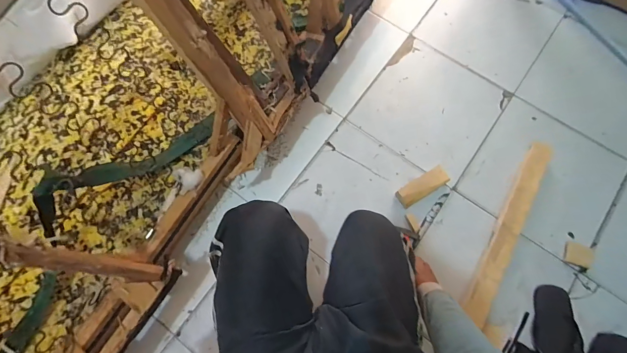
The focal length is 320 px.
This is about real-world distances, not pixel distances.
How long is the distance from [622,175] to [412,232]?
65.7cm

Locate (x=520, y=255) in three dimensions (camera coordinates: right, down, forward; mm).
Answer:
(575, 219, 884)

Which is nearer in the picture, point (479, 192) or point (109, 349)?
point (109, 349)

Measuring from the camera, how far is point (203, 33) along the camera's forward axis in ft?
1.734

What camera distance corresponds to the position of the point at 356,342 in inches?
21.54

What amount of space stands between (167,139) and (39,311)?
0.461 metres

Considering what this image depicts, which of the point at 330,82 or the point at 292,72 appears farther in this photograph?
the point at 330,82

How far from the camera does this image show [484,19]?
3.565ft

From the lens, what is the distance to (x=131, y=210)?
0.767 m

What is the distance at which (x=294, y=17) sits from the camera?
3.046 feet

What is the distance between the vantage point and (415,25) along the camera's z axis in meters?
1.104

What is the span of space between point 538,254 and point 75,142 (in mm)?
1255

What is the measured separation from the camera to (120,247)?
75.3cm

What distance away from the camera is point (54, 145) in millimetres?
783

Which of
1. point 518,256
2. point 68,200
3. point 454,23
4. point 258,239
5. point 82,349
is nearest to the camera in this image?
point 258,239

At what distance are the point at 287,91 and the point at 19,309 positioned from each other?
769 mm

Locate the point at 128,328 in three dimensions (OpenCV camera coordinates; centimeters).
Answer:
(-39.0, 32.1, 67.1)

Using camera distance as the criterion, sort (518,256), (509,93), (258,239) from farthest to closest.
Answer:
(509,93), (518,256), (258,239)

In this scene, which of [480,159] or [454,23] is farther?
[454,23]

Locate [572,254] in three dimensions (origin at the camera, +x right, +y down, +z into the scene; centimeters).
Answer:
(72.0, 21.7, 88.7)

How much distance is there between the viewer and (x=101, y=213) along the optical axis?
755 mm

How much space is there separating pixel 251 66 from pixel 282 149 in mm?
257

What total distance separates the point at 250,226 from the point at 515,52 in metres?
1.047
